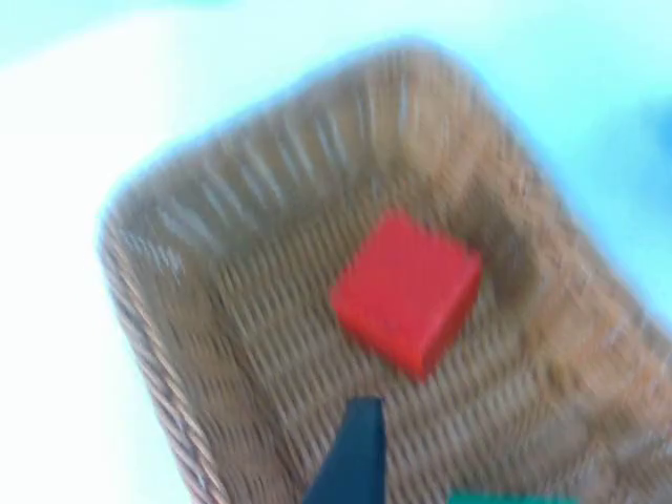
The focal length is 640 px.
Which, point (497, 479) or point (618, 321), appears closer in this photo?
point (618, 321)

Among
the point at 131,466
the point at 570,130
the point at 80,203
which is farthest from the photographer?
the point at 80,203

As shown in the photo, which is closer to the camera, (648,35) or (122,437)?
(122,437)

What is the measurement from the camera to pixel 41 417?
347mm

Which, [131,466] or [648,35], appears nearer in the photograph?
[131,466]

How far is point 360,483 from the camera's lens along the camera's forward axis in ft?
0.274

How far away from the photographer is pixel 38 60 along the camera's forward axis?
0.437 m

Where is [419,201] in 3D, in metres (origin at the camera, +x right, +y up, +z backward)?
(0.044, 0.035, -0.355)

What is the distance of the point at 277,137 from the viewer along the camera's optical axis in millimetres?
325

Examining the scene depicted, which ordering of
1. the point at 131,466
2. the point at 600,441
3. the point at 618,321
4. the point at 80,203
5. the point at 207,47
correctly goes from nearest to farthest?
the point at 618,321, the point at 600,441, the point at 131,466, the point at 80,203, the point at 207,47

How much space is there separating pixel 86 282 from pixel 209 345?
0.336 ft

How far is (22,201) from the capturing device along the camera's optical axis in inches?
15.78

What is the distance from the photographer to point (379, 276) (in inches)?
11.23

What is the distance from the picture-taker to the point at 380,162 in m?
0.360

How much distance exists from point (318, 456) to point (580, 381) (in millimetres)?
127

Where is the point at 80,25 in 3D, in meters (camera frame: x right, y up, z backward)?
(-0.173, 0.159, -0.432)

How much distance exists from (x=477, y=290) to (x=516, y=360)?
0.040 m

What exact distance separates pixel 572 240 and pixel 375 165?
0.124m

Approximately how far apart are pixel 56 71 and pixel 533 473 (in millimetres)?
384

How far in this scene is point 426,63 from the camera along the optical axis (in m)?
0.322

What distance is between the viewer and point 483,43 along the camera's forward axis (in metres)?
0.400

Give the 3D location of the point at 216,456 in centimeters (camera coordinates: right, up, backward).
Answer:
(-5.1, -8.0, -26.8)

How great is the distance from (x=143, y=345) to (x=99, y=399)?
0.083 m
